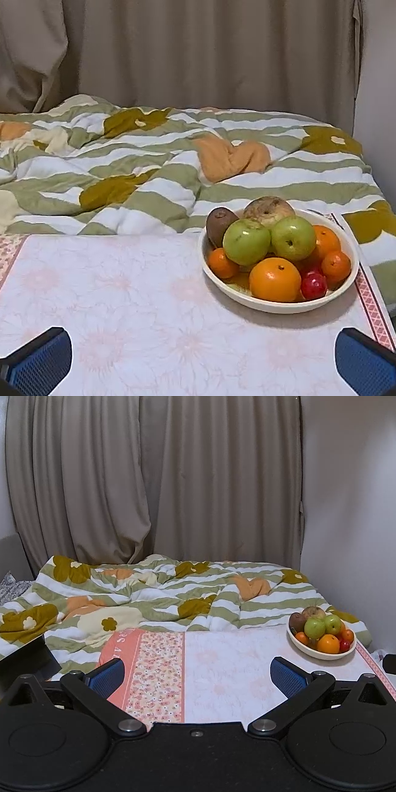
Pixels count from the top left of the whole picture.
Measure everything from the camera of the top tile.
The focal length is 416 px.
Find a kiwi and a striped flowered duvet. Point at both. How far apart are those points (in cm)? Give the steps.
Kiwi: at (221, 225), depth: about 49.5 cm
Striped flowered duvet: at (84, 170), depth: about 107.8 cm
Offset across the image: about 37.1 cm
Depth offset = 107.8 - 49.5 = 58.3 cm
Total distance = sqrt(offset across the image^2 + depth offset^2) = sqrt(37.1^2 + 58.3^2) = 69.1 cm
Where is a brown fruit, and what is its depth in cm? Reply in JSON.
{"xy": [270, 210], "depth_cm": 51.7}
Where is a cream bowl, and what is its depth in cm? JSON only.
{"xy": [328, 300], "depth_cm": 42.7}
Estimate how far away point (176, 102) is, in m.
1.619
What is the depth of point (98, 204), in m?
0.966
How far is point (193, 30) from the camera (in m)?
1.429
